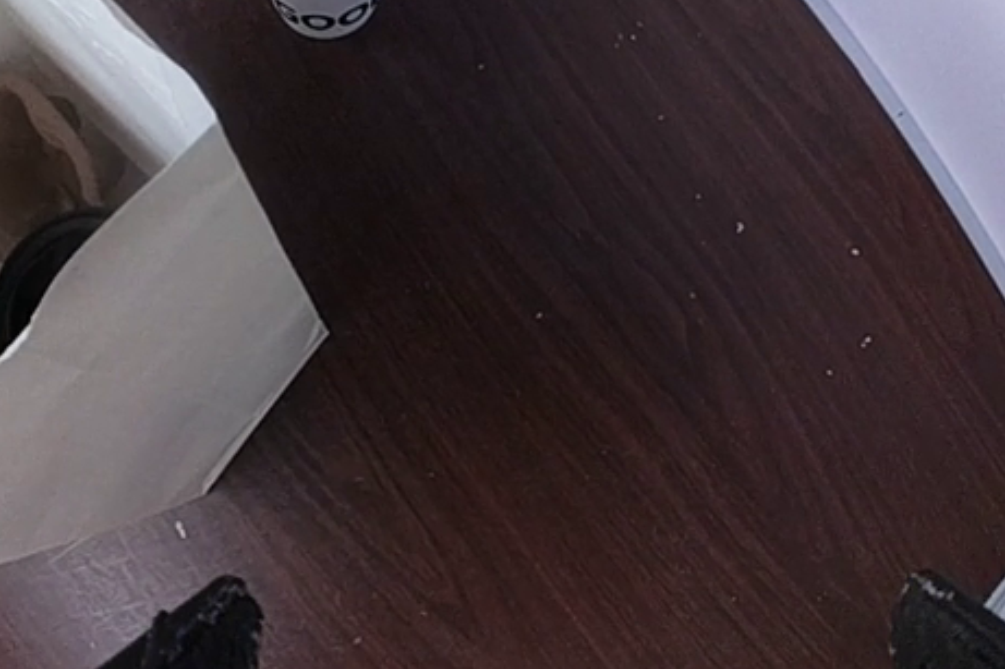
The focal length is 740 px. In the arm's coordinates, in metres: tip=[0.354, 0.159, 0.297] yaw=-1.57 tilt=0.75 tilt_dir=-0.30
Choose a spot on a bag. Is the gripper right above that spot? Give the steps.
Bag: at (175, 327)
Spot straight below the gripper: (429, 503)
Offset right in the image ≈ -0.078 m
Offset up in the image ≈ 0.052 m
Image right, in the arm's axes = (cos(yaw), sin(yaw)) = (cos(-1.57), sin(-1.57)) = (0.001, -1.000)
Image up, in the arm's axes = (-sin(yaw), cos(yaw)) = (1.000, 0.001)
Move = offset right * image right + offset up * image up = -0.078 * (0.001, -1.000) + 0.052 * (1.000, 0.001) = (0.052, 0.078) m
New position = tip + move = (0.354, 0.159) + (0.052, 0.078) = (0.406, 0.237) m
Distance to move = sqrt(0.052^2 + 0.078^2) = 0.094 m
Lined up (within 0.02 m)? 0.094 >= 0.02, so no
